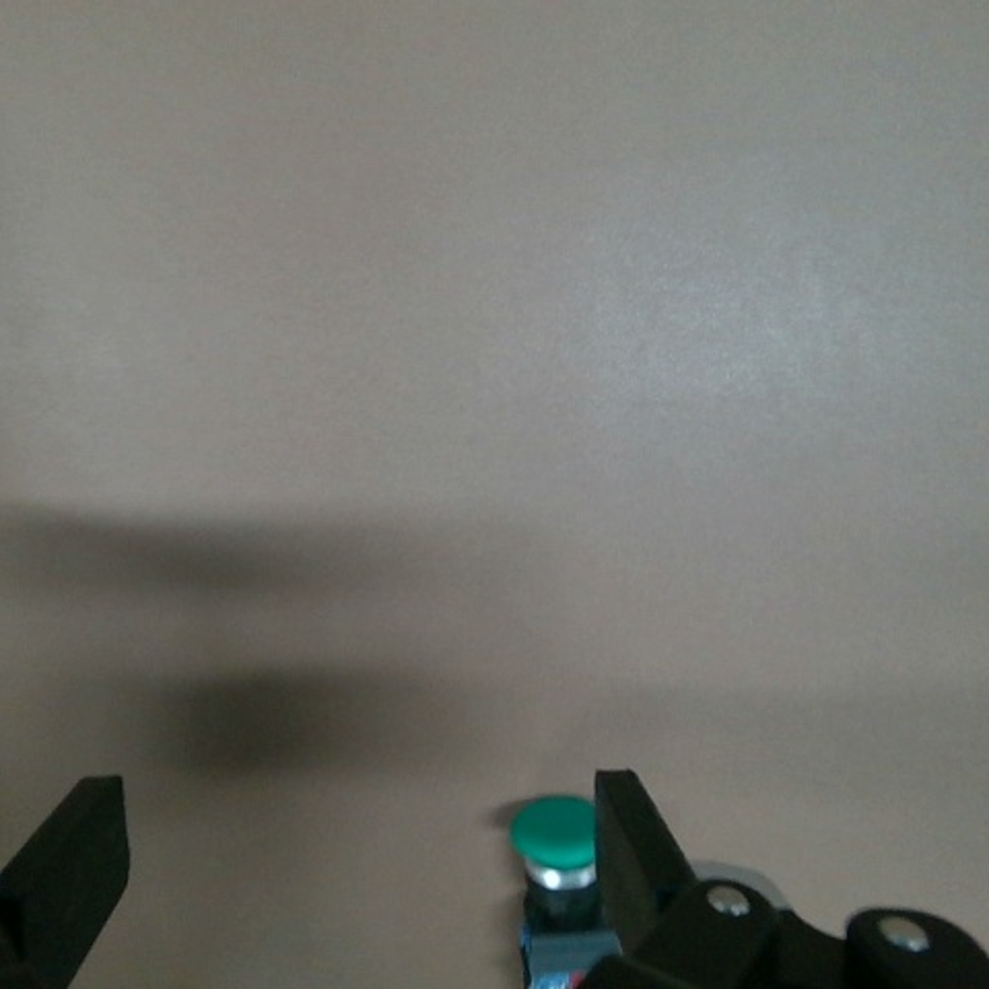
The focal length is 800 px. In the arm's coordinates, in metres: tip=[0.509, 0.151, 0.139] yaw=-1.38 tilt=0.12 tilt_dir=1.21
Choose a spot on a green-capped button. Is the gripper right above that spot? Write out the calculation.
Green-capped button: pixel (553, 833)
Where the gripper would land: (419, 633)
Offset right in the image ~ 0.049 m
Offset up in the image ~ -0.070 m
Image right, in the arm's axes = (cos(yaw), sin(yaw)) = (cos(-1.38), sin(-1.38)) = (0.190, -0.982)
Image up, in the arm's axes = (-sin(yaw), cos(yaw)) = (0.982, 0.190)
Move = offset right * image right + offset up * image up = 0.049 * (0.190, -0.982) + (-0.070) * (0.982, 0.190) = (-0.059, -0.061) m
Goal = tip + move = (0.509, 0.151) + (-0.059, -0.061) = (0.450, 0.090) m
Length of the move = sqrt((-0.059)**2 + (-0.061)**2) = 0.085 m
Lined up (within 0.02 m)? 0.085 >= 0.02, so no
